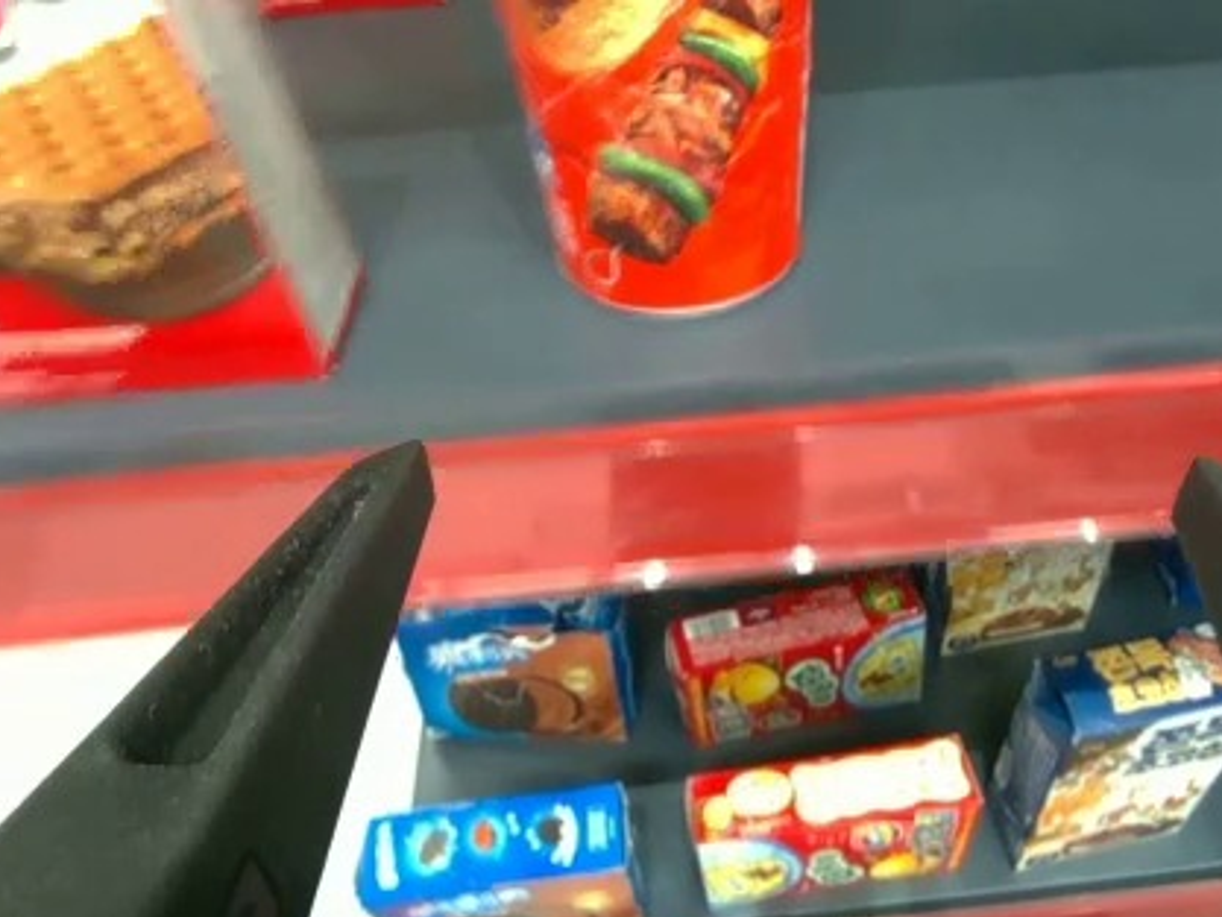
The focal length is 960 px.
**Question:** How much does the cookie box at pixel column 827, row 821 measure along its longest side in metres? Leave out the unit.
**Answer:** 0.143

**Question:** Camera-to-cookie box at pixel column 827, row 821 range in metres? Leave out the unit.
**Answer:** 0.470

**Question:** please estimate depth for the wafer box at pixel column 60, row 191
(in metres) Leave out the unit.
**Answer:** 0.186

